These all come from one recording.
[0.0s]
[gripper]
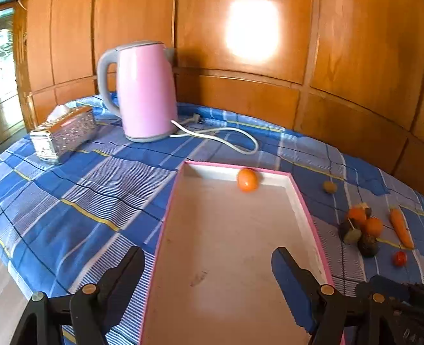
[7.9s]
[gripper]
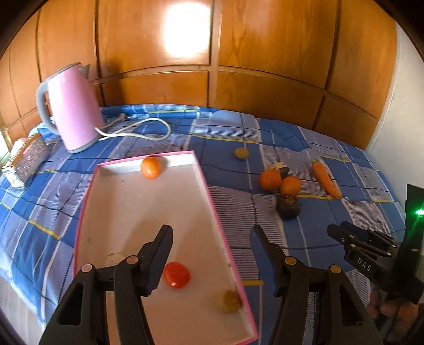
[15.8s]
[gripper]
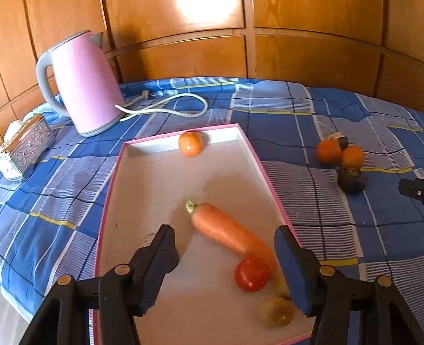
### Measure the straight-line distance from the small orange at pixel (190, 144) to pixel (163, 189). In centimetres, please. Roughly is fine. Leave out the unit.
8

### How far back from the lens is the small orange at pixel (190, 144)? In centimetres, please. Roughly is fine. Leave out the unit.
30

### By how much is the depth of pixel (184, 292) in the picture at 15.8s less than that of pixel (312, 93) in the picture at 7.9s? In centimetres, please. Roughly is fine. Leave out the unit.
24

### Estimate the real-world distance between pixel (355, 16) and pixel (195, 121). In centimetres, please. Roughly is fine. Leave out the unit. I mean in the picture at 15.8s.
51

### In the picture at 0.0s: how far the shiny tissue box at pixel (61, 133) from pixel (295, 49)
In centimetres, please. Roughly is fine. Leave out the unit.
63

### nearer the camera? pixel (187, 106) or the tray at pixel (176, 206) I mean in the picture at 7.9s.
tray at pixel (176, 206)

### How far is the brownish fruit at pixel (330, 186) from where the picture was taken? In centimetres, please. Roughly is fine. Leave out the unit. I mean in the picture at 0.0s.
35

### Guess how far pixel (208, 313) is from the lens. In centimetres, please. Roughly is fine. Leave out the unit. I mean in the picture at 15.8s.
15

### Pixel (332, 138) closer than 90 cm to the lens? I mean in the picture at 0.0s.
yes

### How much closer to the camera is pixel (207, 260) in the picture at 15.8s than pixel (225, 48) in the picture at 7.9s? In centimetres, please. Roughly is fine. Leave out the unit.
15

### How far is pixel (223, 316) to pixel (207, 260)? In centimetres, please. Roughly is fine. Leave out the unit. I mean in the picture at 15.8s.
6

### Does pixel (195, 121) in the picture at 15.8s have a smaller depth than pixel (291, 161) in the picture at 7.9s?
no

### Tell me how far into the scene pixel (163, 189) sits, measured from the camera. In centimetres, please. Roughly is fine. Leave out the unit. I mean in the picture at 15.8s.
27

